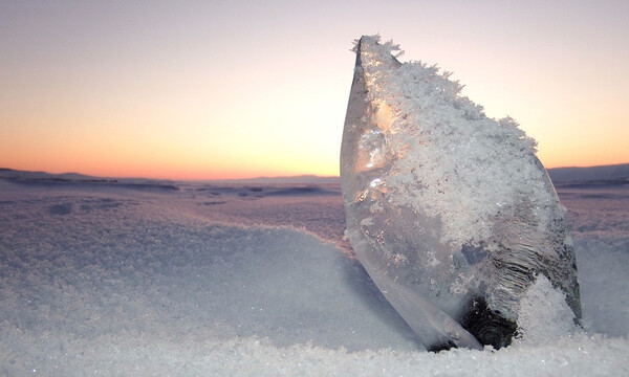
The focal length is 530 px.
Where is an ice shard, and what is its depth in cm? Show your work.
Position in the image: (448, 202)
Edges: (360, 39), (514, 331)
Size in the image = √((514 − 360)² + (331 − 39)²) = 330 px
Physical size ≈ 21.0 cm
Distance from the camera = focal length × physical size ÷ size in the image = 530 × 21.0 ÷ 330 = 33.7 cm
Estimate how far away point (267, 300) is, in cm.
45.4
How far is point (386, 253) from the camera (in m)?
0.334
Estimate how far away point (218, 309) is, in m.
0.431
